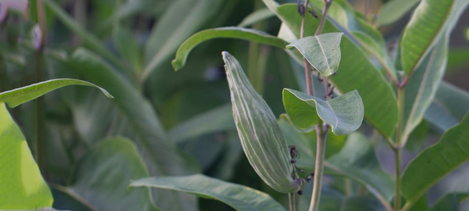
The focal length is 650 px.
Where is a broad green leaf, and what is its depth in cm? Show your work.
Pixel: (223, 34)
Opposite edges: (177, 50), (284, 41)
Apparent size = √((284 - 177)² + (50 - 41)²) = 107 px
Physical size ≈ 7.2 cm
Distance from the camera = focal length × physical size / apparent size = 650 × 7.2 / 107 = 43.7 cm
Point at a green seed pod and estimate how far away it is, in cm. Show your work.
Pixel: (260, 131)
Opposite edges: (223, 51), (288, 192)
Apparent size = √((288 - 223)² + (192 - 51)²) = 155 px
Physical size ≈ 9.1 cm
Distance from the camera = focal length × physical size / apparent size = 650 × 9.1 / 155 = 38.2 cm
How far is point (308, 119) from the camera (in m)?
0.388
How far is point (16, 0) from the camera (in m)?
0.553
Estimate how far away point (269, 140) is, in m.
0.378
